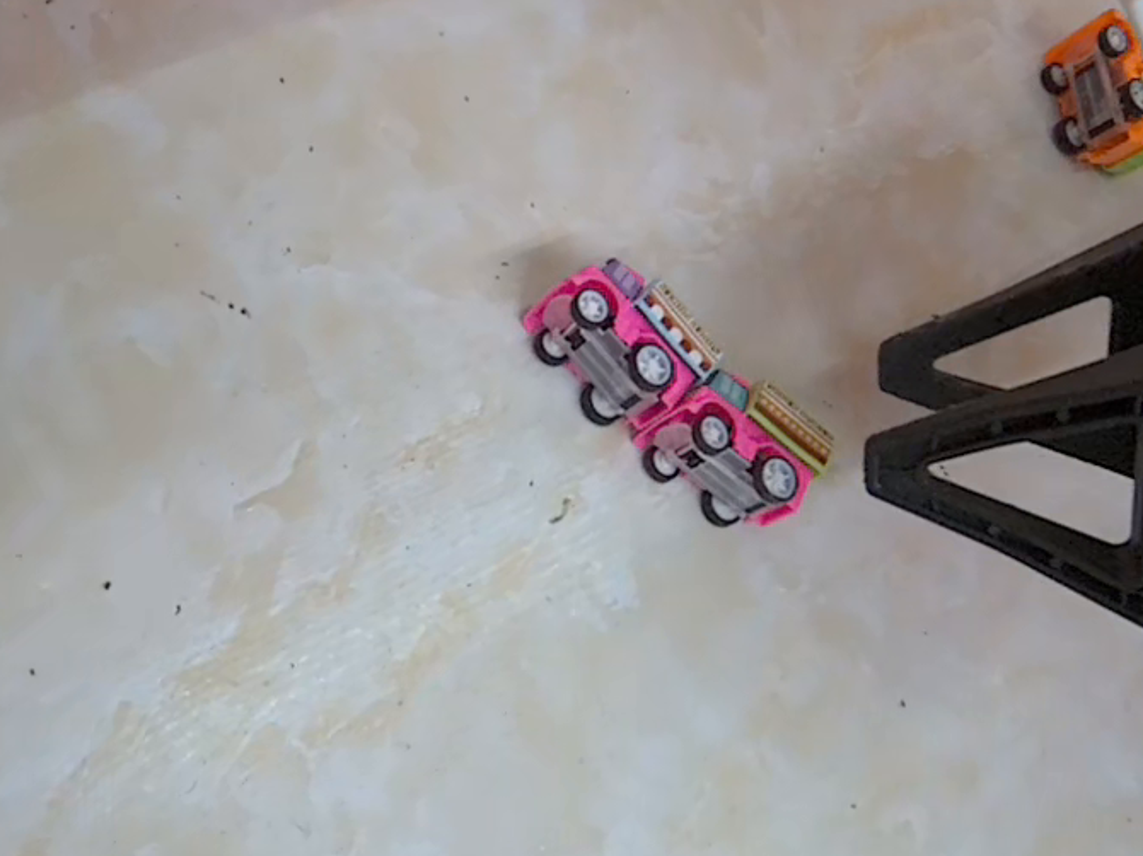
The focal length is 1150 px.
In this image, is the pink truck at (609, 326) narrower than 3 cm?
nope
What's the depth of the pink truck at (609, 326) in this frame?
about 32.3 cm
